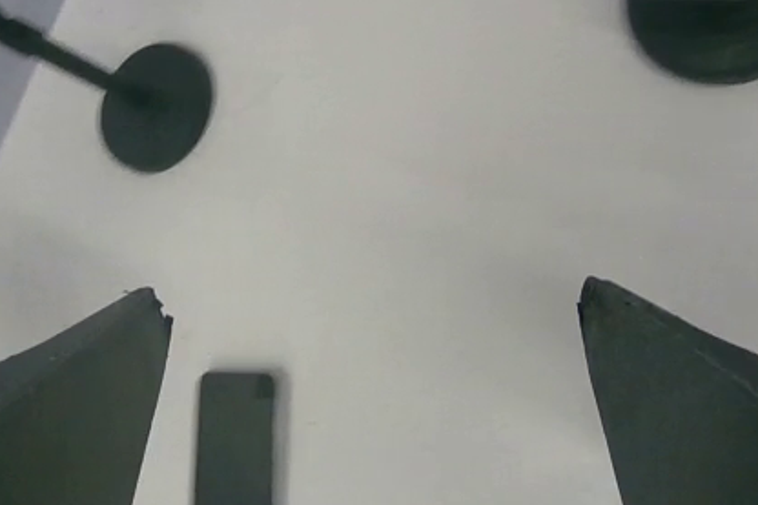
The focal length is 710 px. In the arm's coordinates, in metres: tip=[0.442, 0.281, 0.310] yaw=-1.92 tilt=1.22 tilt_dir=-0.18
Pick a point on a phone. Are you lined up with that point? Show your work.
Phone: pixel (237, 400)
Going straight down, the gripper lands at: (587, 378)
Offset right in the picture ≈ -0.236 m
Offset up in the picture ≈ -0.008 m
Picture right, in the arm's axes = (cos(yaw), sin(yaw)) = (cos(-1.92), sin(-1.92)) = (-0.342, -0.940)
Picture up, in the arm's axes = (-sin(yaw), cos(yaw)) = (0.940, -0.342)
Move = offset right × picture right + offset up × picture up = -0.236 × (-0.342, -0.940) + (-0.008) × (0.940, -0.342) = (0.073, 0.225) m
Target = tip + move = (0.442, 0.281) + (0.073, 0.225) = (0.515, 0.506) m
Length of the move = √(0.073² + 0.225²) = 0.237 m
Lined up (within 0.02 m)? 0.237 ≥ 0.02, so no
